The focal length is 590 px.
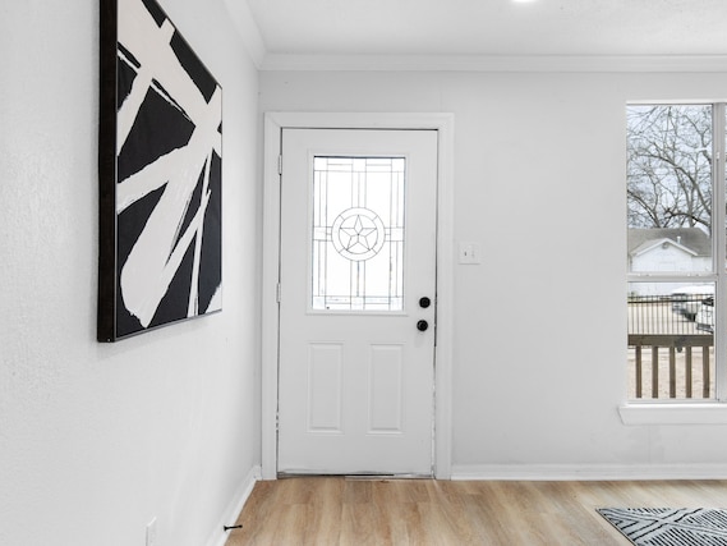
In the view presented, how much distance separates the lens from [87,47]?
48.5 inches

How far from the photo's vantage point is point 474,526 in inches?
104

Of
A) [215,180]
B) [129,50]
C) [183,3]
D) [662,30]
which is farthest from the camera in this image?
[662,30]

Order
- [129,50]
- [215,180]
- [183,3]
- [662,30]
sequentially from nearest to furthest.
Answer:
[129,50] < [183,3] < [215,180] < [662,30]

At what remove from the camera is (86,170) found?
1.23 meters

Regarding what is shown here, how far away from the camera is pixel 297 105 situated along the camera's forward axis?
3261 millimetres

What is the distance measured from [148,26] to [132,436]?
3.44ft

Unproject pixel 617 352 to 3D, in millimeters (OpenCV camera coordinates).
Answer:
(1409, 439, 3288)

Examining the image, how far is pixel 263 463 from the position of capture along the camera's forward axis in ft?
10.6

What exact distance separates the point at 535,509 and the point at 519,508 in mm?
77

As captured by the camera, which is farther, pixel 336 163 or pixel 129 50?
pixel 336 163

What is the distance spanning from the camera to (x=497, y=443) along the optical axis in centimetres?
328

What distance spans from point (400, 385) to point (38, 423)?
2.37 meters

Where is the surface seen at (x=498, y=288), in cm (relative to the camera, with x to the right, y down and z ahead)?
(75, 9, 329)

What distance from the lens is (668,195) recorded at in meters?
3.38

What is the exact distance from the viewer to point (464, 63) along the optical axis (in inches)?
128

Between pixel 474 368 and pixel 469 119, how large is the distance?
138 cm

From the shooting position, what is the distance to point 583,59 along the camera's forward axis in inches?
128

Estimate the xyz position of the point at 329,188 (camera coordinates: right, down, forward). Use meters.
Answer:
(-0.19, -0.47, 3.26)

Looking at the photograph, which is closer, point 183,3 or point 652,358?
point 183,3

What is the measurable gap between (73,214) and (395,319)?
7.36ft

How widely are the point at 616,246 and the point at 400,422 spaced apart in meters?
1.55

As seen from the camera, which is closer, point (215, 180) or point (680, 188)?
point (215, 180)
